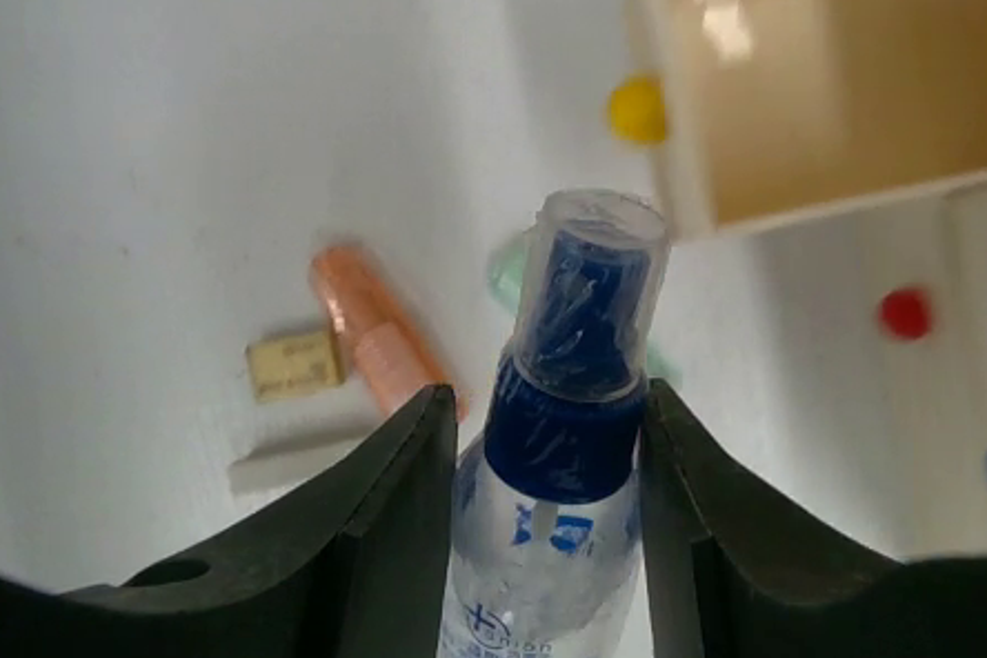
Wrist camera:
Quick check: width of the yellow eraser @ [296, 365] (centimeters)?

Probably around 2.2 cm.

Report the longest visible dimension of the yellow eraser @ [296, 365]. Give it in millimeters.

It measures roughly 34 mm.

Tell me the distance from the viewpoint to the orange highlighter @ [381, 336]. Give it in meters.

Somewhere near 0.331 m.

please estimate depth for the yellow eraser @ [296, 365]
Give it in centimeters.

About 33.1 cm.

